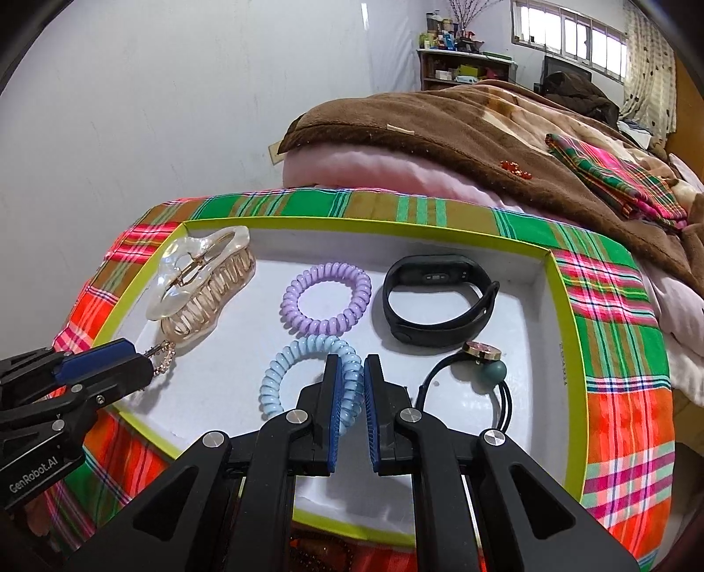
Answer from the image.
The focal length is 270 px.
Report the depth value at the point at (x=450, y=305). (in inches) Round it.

6 inches

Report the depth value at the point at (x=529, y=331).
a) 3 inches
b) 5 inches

b)

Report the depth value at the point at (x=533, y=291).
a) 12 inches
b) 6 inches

b)

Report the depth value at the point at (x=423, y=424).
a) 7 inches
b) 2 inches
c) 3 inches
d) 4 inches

c)

